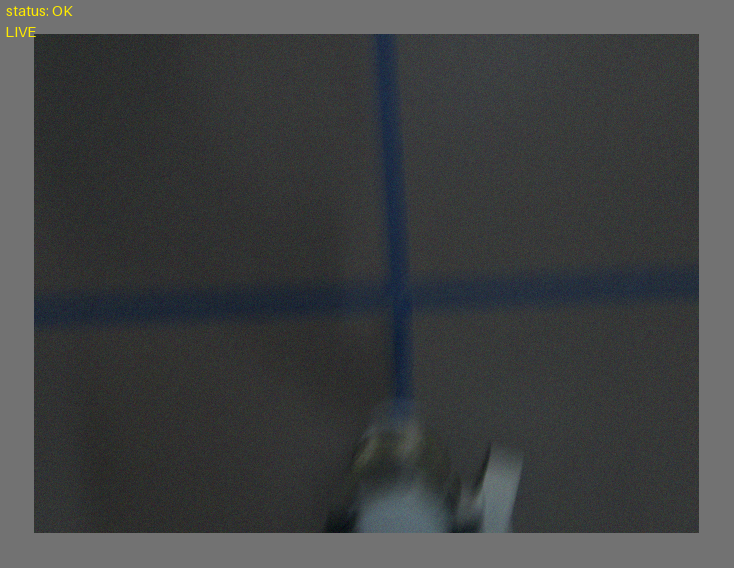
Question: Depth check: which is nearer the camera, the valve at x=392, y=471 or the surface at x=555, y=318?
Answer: the valve at x=392, y=471

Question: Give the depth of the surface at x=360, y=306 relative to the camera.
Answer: 251 mm

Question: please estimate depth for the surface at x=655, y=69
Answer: 245 mm

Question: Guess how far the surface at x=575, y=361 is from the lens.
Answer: 256 mm

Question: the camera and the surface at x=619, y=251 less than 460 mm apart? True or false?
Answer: true

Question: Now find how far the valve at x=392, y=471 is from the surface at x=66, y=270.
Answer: 195 mm

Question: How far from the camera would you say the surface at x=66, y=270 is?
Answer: 247 mm

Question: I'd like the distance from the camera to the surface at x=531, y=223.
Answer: 250 mm

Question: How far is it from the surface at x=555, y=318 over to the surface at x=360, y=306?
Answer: 102 mm

